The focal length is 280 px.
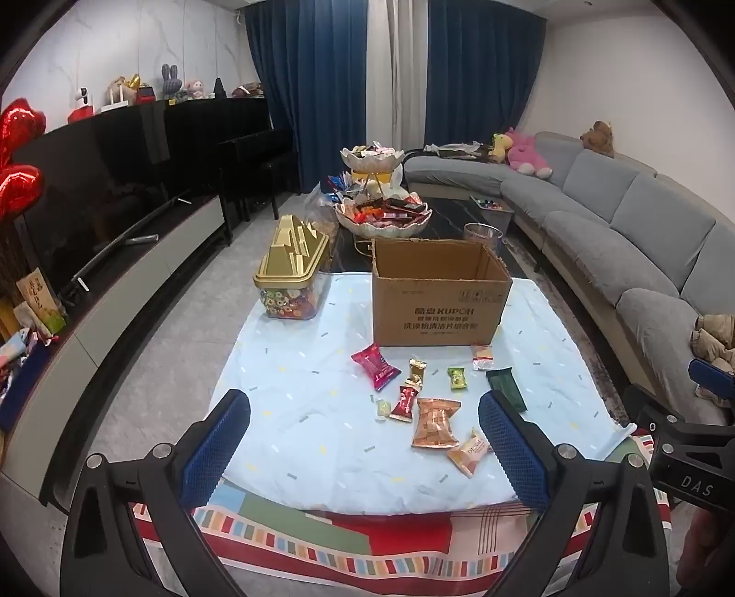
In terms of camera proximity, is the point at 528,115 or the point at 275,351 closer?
the point at 275,351

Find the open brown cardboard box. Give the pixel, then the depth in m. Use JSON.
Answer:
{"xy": [440, 299], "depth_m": 0.442}

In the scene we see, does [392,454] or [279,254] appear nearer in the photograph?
[392,454]

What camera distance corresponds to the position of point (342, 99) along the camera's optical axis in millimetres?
2110

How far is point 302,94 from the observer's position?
2.076 metres

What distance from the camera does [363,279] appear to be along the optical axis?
0.692m

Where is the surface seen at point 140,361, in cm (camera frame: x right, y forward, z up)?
(-103.3, 99.1, -22.8)

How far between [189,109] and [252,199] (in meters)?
1.085

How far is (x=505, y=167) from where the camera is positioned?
200.4 cm

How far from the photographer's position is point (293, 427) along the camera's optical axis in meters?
0.391

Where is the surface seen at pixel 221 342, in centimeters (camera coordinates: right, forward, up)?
(-61.6, 110.3, -13.0)

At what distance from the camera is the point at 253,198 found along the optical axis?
2237 millimetres

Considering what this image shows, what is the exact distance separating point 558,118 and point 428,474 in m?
3.220

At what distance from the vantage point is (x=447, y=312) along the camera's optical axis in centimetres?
46.1

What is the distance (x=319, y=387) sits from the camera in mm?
451

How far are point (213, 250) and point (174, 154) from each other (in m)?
0.774

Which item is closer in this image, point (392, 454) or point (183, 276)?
point (392, 454)

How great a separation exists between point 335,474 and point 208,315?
117.3cm
